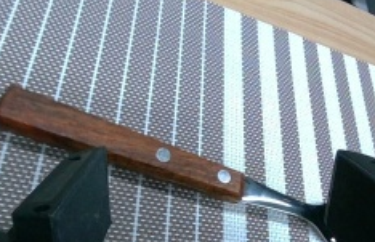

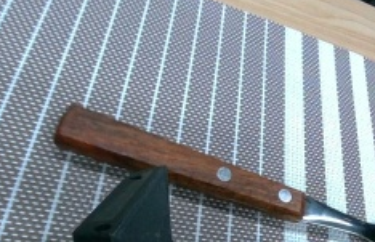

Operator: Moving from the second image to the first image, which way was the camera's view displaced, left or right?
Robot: Right
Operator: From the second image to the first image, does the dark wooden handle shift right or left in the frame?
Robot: Left
